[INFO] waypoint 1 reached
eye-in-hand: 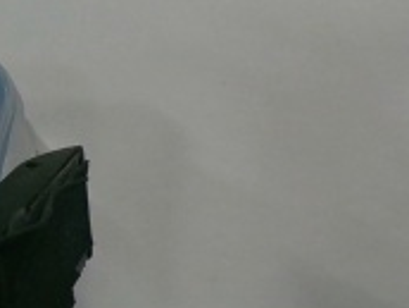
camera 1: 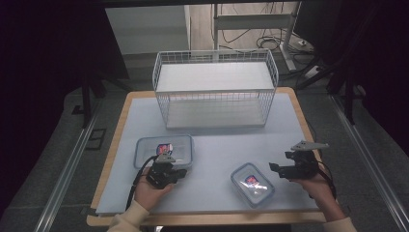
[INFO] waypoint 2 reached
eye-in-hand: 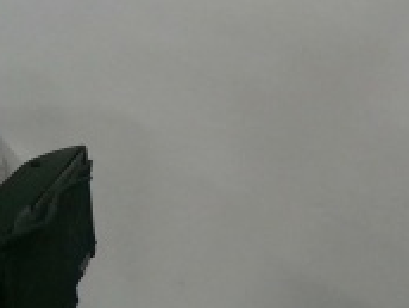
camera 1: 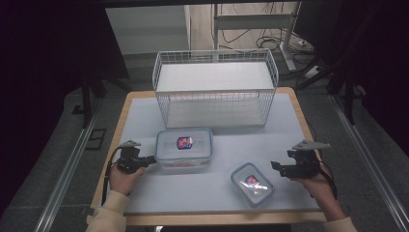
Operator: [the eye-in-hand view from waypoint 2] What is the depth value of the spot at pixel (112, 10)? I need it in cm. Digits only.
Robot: 22.2
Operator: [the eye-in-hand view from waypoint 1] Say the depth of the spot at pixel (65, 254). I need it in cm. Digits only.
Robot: 8.5
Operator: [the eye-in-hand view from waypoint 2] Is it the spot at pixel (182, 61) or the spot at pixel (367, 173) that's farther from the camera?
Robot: spot at pixel (182, 61)
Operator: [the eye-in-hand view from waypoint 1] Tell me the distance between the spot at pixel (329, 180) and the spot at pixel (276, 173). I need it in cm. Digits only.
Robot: 1.7
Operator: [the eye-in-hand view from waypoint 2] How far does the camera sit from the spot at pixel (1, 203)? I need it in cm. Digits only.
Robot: 7.7
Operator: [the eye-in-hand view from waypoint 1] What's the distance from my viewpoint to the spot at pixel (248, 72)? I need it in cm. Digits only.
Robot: 19.3
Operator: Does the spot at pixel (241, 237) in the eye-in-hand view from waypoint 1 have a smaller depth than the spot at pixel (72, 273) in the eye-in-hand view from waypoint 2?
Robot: No.
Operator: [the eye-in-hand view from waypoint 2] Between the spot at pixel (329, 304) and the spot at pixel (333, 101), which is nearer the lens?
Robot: spot at pixel (329, 304)
